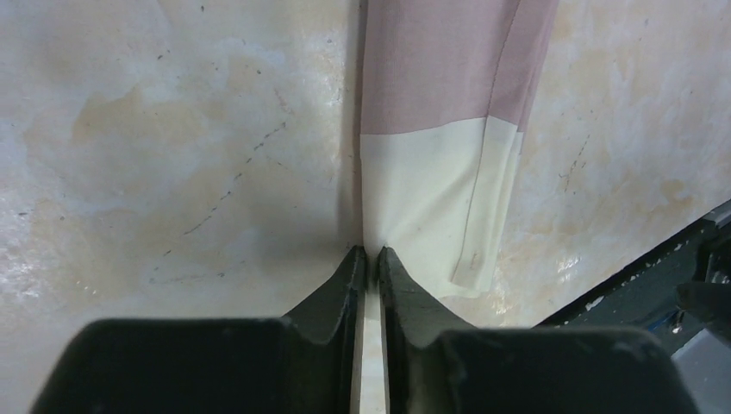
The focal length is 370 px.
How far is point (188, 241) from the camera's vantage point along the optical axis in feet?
0.402

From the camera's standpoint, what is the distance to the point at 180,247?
12.2 centimetres

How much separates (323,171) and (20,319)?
0.101 m

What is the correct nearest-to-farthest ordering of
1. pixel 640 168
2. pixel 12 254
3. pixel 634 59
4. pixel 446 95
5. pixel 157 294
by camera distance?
1. pixel 12 254
2. pixel 157 294
3. pixel 446 95
4. pixel 634 59
5. pixel 640 168

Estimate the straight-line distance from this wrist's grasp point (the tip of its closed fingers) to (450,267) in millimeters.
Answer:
46

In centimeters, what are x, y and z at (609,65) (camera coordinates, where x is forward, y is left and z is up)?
(18.8, -12.1, 7.3)

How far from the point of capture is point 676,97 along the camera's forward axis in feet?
0.733

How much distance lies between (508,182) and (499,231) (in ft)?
0.080

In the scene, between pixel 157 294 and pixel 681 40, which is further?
pixel 681 40

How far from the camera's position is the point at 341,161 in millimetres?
139

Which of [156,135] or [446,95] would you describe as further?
[446,95]

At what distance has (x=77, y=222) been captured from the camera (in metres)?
0.107

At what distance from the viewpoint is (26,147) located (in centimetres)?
9.7

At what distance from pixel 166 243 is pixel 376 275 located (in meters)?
0.069

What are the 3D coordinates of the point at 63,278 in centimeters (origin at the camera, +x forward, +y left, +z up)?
(11.0, 9.2, -2.1)

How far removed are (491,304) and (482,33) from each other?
5.37 inches

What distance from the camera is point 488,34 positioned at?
0.148 metres

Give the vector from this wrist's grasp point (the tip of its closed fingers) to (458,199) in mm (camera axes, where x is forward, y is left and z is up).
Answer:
(16, -38, 23)

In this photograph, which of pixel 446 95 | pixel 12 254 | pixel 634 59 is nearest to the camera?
pixel 12 254

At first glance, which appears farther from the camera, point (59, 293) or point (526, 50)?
point (526, 50)

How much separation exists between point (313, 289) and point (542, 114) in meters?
0.134

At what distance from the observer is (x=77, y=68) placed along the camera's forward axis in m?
0.097

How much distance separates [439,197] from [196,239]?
96 mm

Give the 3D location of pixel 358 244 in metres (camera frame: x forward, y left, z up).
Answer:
(0.153, 0.006, -0.015)

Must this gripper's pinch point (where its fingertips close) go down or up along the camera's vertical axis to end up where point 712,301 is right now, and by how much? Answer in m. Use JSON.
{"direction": "down", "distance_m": 0.019}

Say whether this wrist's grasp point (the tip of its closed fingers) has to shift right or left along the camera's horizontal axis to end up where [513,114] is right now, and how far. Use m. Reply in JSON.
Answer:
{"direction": "right", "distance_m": 0.062}

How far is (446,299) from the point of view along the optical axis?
185 mm
